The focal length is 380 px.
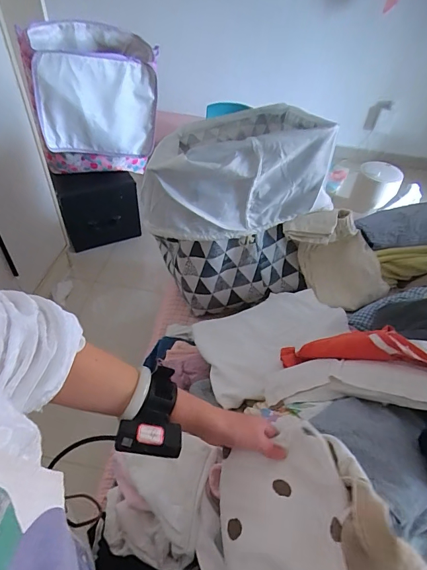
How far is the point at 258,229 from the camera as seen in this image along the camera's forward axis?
2.883ft

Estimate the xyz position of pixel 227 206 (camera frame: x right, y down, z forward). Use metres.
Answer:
(0.031, -0.168, 0.812)

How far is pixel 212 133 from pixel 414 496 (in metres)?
1.024

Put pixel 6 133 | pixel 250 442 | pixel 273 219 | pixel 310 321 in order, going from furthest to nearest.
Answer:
pixel 6 133
pixel 273 219
pixel 310 321
pixel 250 442

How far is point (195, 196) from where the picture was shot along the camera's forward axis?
0.784m

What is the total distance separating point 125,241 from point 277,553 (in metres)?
1.648

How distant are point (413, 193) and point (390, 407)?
1677 mm

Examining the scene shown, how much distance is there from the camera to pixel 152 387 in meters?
0.454

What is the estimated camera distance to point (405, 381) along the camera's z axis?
56.1cm

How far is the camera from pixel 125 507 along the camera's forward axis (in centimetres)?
58.8

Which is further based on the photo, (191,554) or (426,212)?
(426,212)

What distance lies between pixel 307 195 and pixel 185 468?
61.3 cm

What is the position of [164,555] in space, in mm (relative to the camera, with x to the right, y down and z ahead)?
(-69, 383, 535)

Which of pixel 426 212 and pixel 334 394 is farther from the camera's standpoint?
pixel 426 212

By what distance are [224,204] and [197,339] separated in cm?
29.8

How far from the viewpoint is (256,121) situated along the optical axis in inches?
45.67

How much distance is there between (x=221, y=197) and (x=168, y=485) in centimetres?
54.0

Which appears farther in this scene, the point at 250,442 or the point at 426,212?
the point at 426,212

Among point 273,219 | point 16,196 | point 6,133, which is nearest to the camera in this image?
point 273,219

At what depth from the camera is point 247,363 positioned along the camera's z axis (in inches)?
29.18

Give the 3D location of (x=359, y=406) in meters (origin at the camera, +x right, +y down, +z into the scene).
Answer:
(0.219, 0.182, 0.568)

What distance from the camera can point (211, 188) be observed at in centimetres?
77.7

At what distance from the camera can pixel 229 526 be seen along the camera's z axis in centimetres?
45.6
